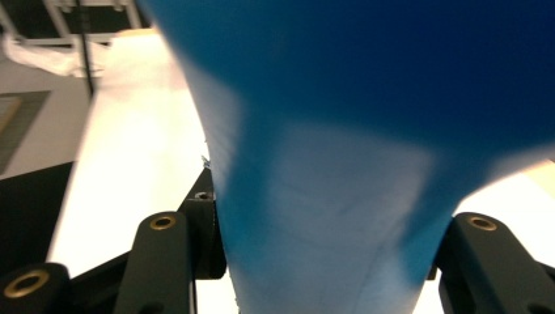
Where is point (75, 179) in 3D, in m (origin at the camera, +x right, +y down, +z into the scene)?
(-0.216, 0.025, 0.302)

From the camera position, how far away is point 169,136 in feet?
1.17

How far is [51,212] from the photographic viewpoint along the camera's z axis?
418 mm

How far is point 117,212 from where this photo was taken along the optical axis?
0.908ft

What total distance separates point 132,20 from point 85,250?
6.041 ft

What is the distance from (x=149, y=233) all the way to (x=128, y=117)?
0.36 m

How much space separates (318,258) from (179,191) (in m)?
0.26

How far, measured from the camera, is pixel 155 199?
28.9 cm

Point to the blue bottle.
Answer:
(340, 162)

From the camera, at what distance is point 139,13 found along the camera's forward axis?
1.68 metres

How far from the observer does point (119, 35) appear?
1.837 ft

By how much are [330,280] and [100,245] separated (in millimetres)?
257

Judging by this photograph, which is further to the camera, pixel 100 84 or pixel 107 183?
pixel 100 84

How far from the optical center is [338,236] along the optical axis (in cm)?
5.8

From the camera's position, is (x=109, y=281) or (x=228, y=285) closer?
(x=109, y=281)

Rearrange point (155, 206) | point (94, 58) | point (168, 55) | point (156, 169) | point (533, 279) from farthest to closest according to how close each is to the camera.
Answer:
point (94, 58)
point (168, 55)
point (156, 169)
point (155, 206)
point (533, 279)

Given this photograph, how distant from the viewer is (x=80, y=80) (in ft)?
5.23

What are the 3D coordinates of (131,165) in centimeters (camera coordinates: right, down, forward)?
(-16.4, 1.0, 32.0)
